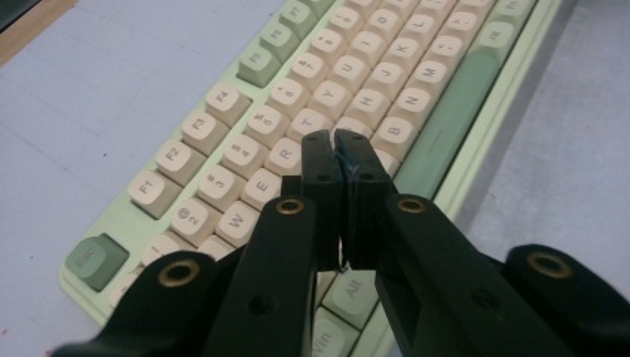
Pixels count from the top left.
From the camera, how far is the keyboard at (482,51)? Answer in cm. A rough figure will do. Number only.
16

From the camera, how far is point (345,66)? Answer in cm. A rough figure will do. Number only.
17

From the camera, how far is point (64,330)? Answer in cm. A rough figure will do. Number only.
16

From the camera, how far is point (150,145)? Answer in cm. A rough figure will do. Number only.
21

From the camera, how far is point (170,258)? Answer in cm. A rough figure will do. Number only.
6

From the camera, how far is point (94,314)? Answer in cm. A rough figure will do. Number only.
14

